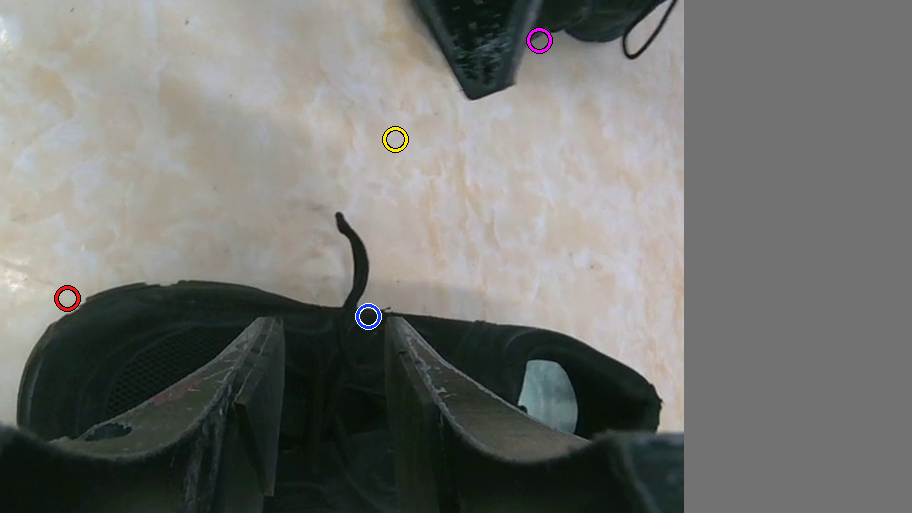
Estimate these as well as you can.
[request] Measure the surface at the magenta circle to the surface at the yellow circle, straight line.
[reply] The surface at the magenta circle and the surface at the yellow circle are 7.5 in apart.
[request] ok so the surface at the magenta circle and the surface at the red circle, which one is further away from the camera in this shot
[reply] Seen from the camera, of the surface at the magenta circle and the surface at the red circle the further one is the surface at the magenta circle.
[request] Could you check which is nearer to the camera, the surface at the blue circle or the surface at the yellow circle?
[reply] Of the surface at the blue circle and the surface at the yellow circle, the one in front from the camera's view is the surface at the blue circle.
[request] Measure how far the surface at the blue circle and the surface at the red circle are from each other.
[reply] distance from the surface at the blue circle to the surface at the red circle is roughly 4.9 in
